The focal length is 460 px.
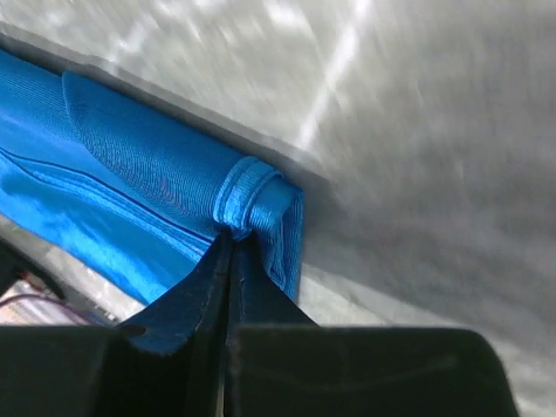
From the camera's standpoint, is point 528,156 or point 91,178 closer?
point 528,156

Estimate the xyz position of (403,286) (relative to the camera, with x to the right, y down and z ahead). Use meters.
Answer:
(0.033, 0.020, 0.124)

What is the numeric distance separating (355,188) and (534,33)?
0.164ft

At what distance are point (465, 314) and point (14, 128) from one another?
0.164m

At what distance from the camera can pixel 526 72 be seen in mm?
66

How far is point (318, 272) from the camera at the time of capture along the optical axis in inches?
5.67

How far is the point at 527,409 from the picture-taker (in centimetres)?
13.5

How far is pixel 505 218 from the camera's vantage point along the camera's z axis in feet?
0.288

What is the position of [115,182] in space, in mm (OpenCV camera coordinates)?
(-59, -10, 164)

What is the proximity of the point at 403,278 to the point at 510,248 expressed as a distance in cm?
3.3

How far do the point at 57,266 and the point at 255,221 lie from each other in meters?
0.420

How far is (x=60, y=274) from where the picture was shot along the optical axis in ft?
1.605

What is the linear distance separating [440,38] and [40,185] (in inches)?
8.33

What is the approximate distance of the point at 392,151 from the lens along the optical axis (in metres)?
0.090

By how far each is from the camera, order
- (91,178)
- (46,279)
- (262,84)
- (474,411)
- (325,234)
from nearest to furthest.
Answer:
(474,411), (262,84), (325,234), (91,178), (46,279)

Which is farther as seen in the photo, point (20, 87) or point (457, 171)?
point (20, 87)

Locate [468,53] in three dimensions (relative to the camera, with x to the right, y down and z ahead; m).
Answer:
(0.028, -0.023, 0.068)

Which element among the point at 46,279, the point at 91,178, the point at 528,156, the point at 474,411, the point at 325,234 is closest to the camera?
the point at 474,411

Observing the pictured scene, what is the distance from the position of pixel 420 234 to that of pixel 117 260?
0.178 meters

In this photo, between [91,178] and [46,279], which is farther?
[46,279]

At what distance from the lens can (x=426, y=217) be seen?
0.326 feet

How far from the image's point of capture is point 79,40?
123 mm

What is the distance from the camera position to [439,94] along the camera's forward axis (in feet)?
0.248
